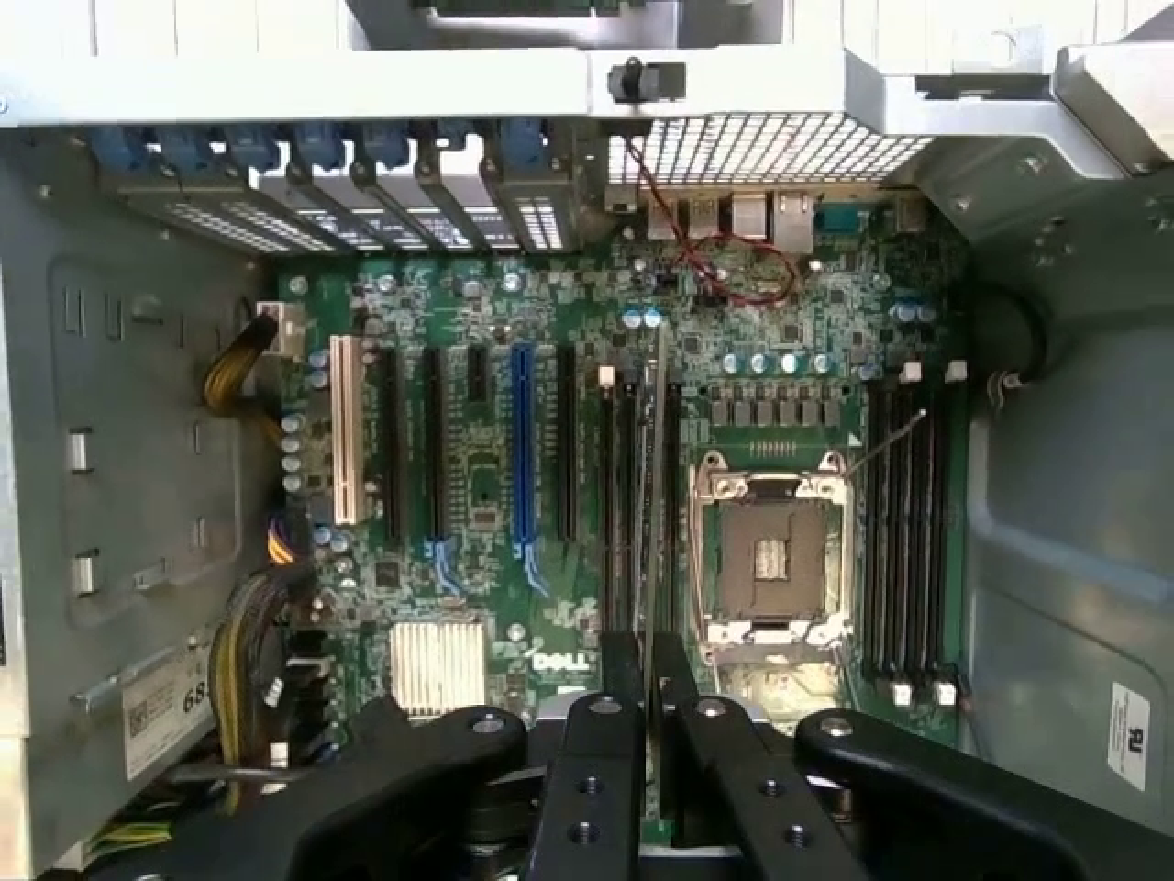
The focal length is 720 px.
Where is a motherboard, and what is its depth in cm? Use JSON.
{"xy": [520, 432], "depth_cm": 33.1}
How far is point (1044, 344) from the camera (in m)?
0.279
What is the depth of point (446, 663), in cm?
34.2
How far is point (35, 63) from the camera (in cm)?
18.2
